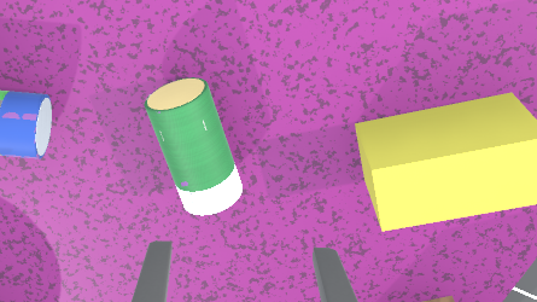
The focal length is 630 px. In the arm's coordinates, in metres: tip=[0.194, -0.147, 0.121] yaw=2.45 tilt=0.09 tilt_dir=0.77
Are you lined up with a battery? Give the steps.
Battery: pixel (194, 145)
Spot straight below the gripper: (237, 74)
Gap right in the image ~ -0.015 m
Gap up in the image ~ -0.019 m
Image right, in the arm's axes = (cos(yaw), sin(yaw)) = (cos(2.45), sin(2.45)) = (-0.770, 0.638)
Image up, in the arm's axes = (-sin(yaw), cos(yaw)) = (-0.638, -0.770)
Move = gap right * image right + gap up * image up = -0.015 * (-0.770, 0.638) + (-0.019) * (-0.638, -0.770) = (0.024, 0.005) m
New position = tip + move = (0.194, -0.147) + (0.024, 0.005) = (0.218, -0.142) m
Length of the move = sqrt(0.024**2 + 0.005**2) = 0.025 m
Lined up (within 0.02 m)? 0.025 >= 0.02, so no
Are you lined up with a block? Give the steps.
Block: pixel (455, 161)
Spot straight below the gripper: (237, 74)
Gap right in the image ~ 0.080 m
Gap up in the image ~ -0.015 m
Image right, in the arm's axes = (cos(yaw), sin(yaw)) = (cos(2.45), sin(2.45)) = (-0.770, 0.638)
Image up, in the arm's axes = (-sin(yaw), cos(yaw)) = (-0.638, -0.770)
Move = gap right * image right + gap up * image up = 0.080 * (-0.770, 0.638) + (-0.015) * (-0.638, -0.770) = (-0.052, 0.063) m
New position = tip + move = (0.194, -0.147) + (-0.052, 0.063) = (0.142, -0.084) m
Length of the move = sqrt((-0.052)**2 + 0.063**2) = 0.082 m
Lined up (within 0.02 m)? 0.082 >= 0.02, so no
